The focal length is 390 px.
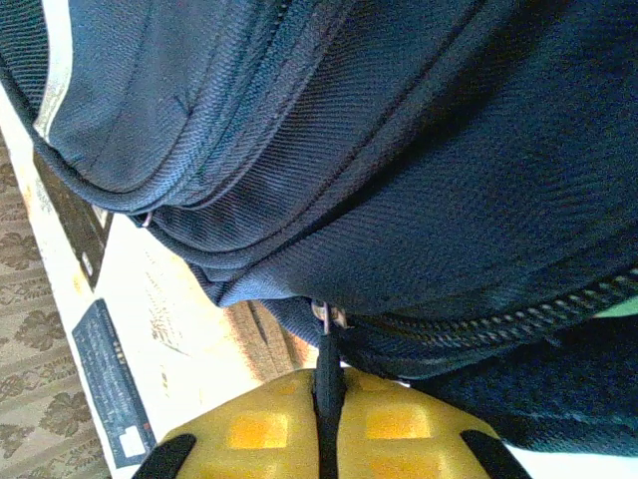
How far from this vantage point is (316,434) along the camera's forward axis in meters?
0.064

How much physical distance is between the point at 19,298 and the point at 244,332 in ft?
2.067

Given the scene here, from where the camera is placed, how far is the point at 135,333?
391 mm

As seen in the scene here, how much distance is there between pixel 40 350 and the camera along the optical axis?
625mm

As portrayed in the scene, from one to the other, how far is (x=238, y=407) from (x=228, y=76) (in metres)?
0.060

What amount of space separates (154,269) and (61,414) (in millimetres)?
467

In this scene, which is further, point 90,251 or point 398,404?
point 90,251

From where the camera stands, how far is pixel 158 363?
0.363 m

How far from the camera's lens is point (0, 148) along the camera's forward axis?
2.266 ft

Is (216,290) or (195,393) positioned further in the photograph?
(195,393)

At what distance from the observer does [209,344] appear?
0.211 meters

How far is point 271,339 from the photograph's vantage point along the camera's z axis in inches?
8.23

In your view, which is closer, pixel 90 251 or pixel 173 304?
pixel 173 304

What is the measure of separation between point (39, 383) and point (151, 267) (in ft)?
1.497

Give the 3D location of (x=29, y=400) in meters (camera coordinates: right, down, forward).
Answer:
(-0.452, 0.249, 0.595)

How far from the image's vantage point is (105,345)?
0.437m

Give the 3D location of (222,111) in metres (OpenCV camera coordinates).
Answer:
(-0.019, -0.024, 0.073)

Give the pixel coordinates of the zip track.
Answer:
(518, 314)
